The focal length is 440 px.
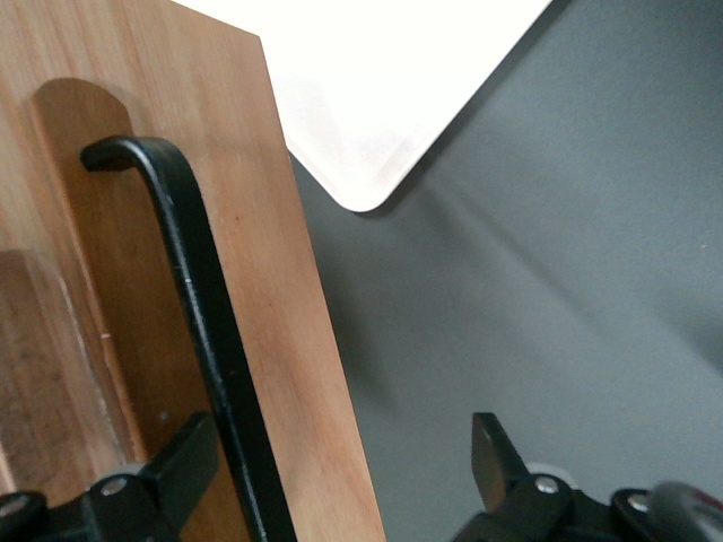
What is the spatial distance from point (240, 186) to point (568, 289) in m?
0.250

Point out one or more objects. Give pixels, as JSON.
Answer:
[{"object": "thin black wire handle", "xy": [210, 329]}]

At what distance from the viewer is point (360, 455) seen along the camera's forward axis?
23.9 centimetres

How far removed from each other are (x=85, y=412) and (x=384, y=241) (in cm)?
28.7

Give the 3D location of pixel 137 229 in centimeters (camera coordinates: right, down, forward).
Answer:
(-7.6, -1.4, 14.3)

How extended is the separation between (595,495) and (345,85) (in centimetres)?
39.6

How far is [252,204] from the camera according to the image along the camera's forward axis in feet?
0.661

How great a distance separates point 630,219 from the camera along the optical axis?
0.970ft

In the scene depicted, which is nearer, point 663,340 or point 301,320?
point 301,320

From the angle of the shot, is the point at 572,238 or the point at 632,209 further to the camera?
the point at 572,238

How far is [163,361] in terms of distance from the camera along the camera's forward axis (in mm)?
142

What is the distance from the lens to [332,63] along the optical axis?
366mm

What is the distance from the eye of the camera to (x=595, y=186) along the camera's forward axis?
0.301m

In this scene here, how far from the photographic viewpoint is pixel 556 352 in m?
0.339

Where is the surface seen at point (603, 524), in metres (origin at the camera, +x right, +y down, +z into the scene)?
(0.049, 0.053, 0.090)

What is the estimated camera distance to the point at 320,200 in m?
0.406

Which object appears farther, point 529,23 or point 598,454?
point 598,454

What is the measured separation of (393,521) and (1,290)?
1.473ft
